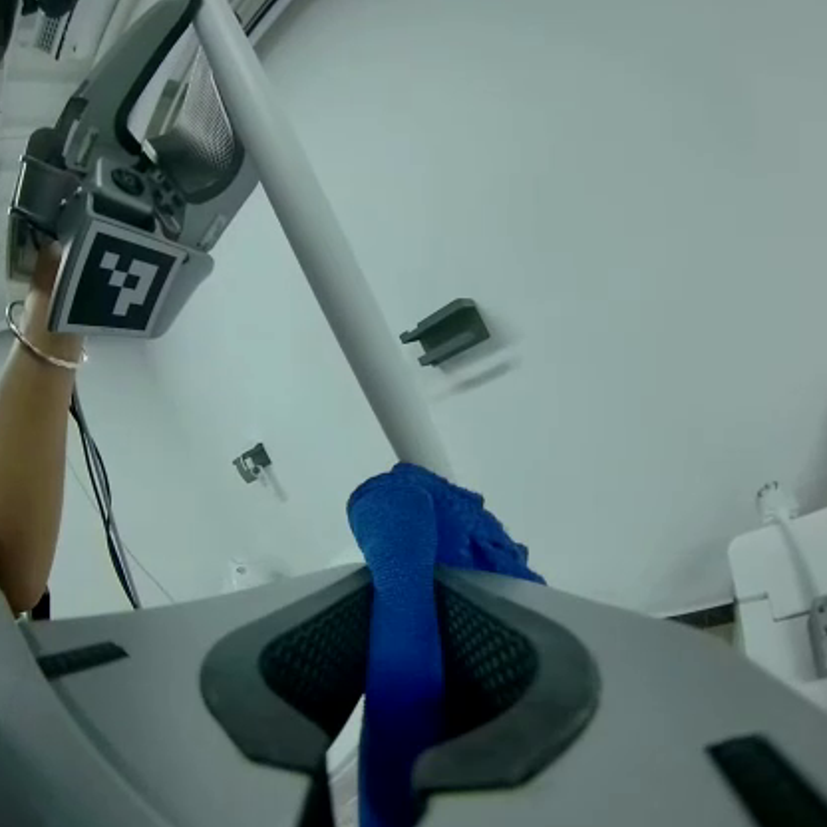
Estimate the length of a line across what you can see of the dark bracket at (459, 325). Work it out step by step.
True size ≈ 15.7 cm
Edges: (422, 348), (480, 313)
Size in pixels = sqrt((480 - 422)^2 + (348 - 313)^2) = 68 px
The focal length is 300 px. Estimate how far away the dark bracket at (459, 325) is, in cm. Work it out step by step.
Depth = focal length * true size / size in pixels = 300 * 15.7 / 68 = 69.3 cm
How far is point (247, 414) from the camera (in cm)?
131.3
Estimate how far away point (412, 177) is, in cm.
63.2
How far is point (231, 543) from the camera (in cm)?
194.0
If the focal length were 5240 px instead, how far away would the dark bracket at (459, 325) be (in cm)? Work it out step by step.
Depth = focal length * true size / size in pixels = 5240 * 15.7 / 68 = 1209.8 cm
